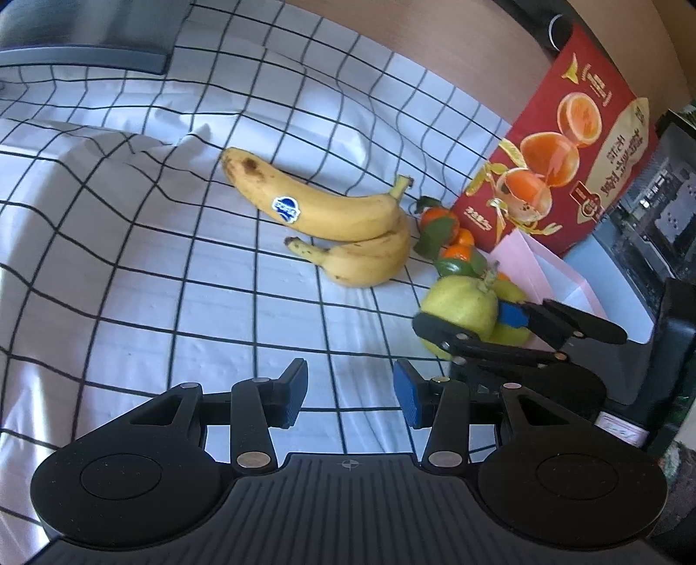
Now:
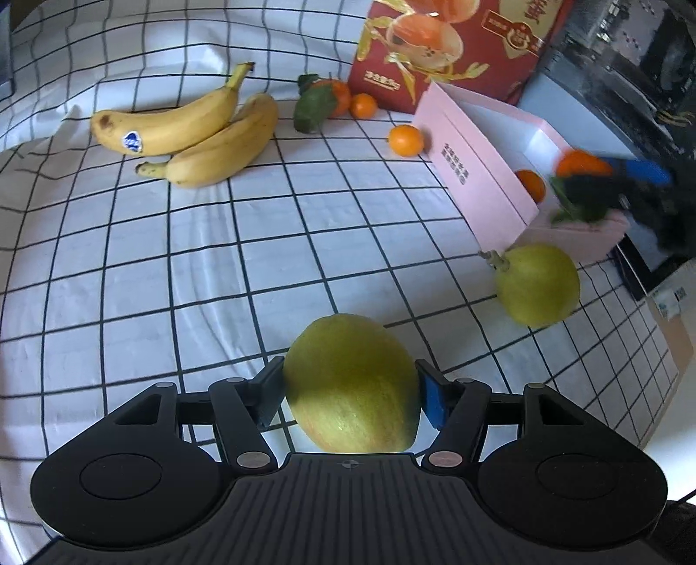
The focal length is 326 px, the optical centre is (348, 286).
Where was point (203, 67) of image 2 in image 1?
[346, 152]
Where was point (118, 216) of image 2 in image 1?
[263, 286]
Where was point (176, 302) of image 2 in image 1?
[342, 405]
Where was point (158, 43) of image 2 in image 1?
[312, 105]
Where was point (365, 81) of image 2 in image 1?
[464, 215]
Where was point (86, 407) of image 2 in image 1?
hidden
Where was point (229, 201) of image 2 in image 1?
[376, 311]
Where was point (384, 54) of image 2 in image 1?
[489, 197]
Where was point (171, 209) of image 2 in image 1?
[323, 301]
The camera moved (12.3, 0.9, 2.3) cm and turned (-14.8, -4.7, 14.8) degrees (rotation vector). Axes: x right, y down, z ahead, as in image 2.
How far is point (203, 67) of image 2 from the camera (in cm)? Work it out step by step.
Match in image 1: (346, 152)
Lens distortion: too large to triangulate
Estimated depth ≈ 24.9 cm
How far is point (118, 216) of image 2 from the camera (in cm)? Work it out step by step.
Match in image 1: (263, 286)
Lens distortion: too large to triangulate
Estimated depth ≈ 18.9 cm
